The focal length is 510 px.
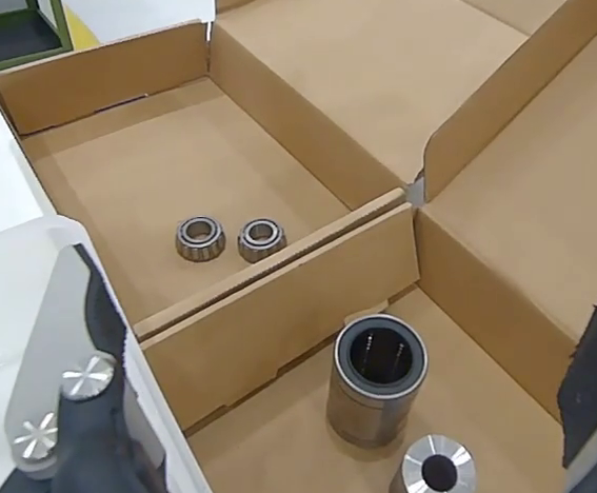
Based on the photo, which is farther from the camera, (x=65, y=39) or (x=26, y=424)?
(x=65, y=39)

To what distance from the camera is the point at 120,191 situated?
45.2 centimetres

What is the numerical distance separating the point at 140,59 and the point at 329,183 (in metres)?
0.234

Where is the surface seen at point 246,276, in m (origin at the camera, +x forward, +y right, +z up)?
(0.313, -0.032, -0.018)

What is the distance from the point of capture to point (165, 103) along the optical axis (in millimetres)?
533

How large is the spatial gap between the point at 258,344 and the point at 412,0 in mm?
384

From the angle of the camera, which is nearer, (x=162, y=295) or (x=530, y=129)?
(x=530, y=129)

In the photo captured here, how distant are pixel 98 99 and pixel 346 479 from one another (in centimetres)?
42.0

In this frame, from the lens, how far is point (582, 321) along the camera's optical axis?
0.901 ft

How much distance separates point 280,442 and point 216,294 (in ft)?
0.320

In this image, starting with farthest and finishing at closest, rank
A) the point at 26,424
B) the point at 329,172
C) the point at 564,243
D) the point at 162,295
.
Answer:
1. the point at 329,172
2. the point at 162,295
3. the point at 564,243
4. the point at 26,424

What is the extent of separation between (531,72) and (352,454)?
10.54 inches

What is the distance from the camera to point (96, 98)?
1.685ft

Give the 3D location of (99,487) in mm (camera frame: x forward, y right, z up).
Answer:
(76, -28, -34)

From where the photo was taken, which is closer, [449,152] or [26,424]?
[26,424]

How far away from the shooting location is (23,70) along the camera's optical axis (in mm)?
461

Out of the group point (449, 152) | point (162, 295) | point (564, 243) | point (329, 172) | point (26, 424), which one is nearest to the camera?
point (26, 424)

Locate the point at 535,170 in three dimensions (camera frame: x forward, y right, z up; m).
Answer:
(0.313, 0.153, 0.049)

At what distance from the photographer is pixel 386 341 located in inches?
11.39

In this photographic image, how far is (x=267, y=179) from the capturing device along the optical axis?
1.515 feet

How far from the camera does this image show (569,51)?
315 millimetres

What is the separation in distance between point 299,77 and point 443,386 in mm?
289

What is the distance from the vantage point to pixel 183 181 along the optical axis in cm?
45.9
